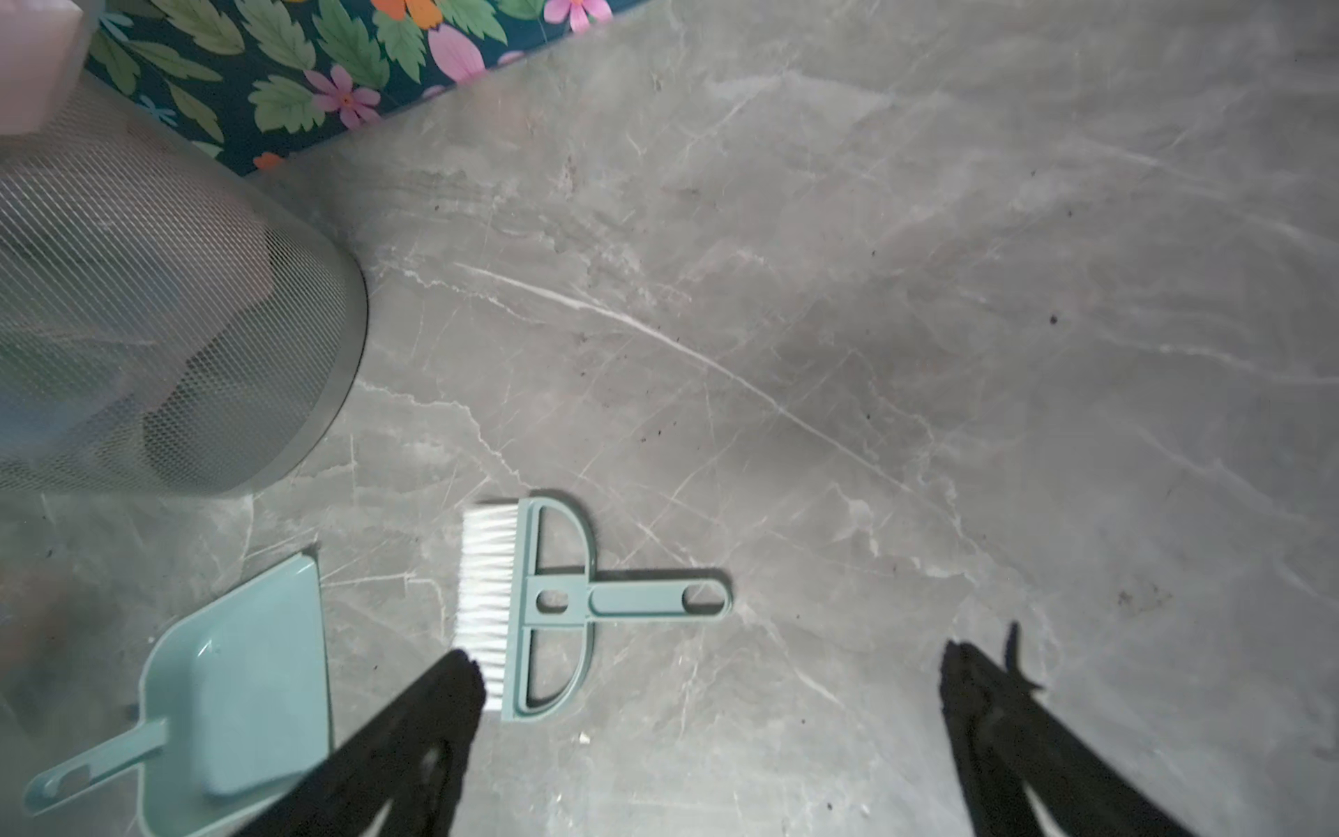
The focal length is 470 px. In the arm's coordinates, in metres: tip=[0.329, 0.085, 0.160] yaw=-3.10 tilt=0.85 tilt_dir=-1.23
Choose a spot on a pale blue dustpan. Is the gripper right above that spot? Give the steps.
Pale blue dustpan: pixel (240, 689)
Where the gripper would land: (791, 616)
Error right in the picture ~ -0.360 m
Error up in the picture ~ -0.046 m
Picture right, in the arm's axes = (cos(yaw), sin(yaw)) = (cos(-3.10), sin(-3.10)) = (-0.999, -0.042)
Picture up, in the arm's axes = (-sin(yaw), cos(yaw)) = (0.042, -0.999)
Move = error right * picture right + error up * picture up = -0.360 * (-0.999, -0.042) + (-0.046) * (0.042, -0.999) = (0.358, 0.061) m
Goal = tip + move = (0.329, 0.085) + (0.358, 0.061) = (0.687, 0.146) m
Length of the move = sqrt(0.358**2 + 0.061**2) = 0.363 m
Lined up (within 0.02 m)? 0.363 >= 0.02, so no
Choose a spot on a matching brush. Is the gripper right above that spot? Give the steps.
Matching brush: pixel (551, 605)
Where the gripper would land: (791, 616)
Error right in the picture ~ -0.132 m
Error up in the picture ~ 0.003 m
Picture right, in the arm's axes = (cos(yaw), sin(yaw)) = (cos(-3.10), sin(-3.10)) = (-0.999, -0.042)
Picture up, in the arm's axes = (-sin(yaw), cos(yaw)) = (0.042, -0.999)
Move = error right * picture right + error up * picture up = -0.132 * (-0.999, -0.042) + 0.003 * (0.042, -0.999) = (0.132, 0.003) m
Goal = tip + move = (0.329, 0.085) + (0.132, 0.003) = (0.461, 0.088) m
Length of the move = sqrt(0.132**2 + 0.003**2) = 0.132 m
Lined up (within 0.02 m)? 0.132 >= 0.02, so no
